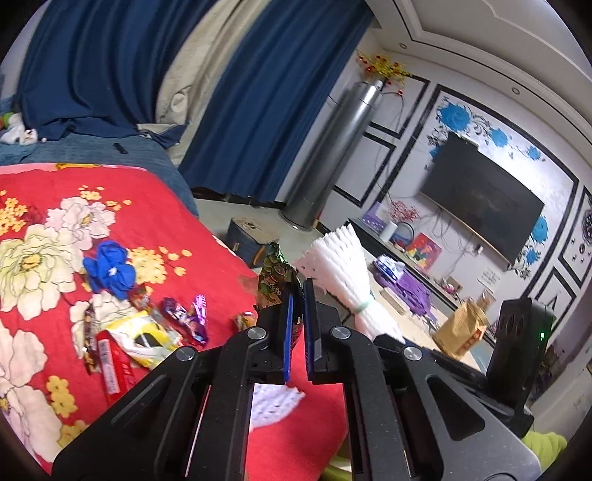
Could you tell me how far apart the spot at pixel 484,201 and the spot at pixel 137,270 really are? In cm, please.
244.6 centimetres
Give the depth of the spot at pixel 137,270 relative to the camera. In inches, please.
10.4 inches
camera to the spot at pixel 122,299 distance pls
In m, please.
0.220 metres
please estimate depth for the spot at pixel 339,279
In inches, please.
7.2 inches
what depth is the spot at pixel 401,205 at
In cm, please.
211.3 centimetres
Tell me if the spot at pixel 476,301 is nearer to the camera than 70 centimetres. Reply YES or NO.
NO
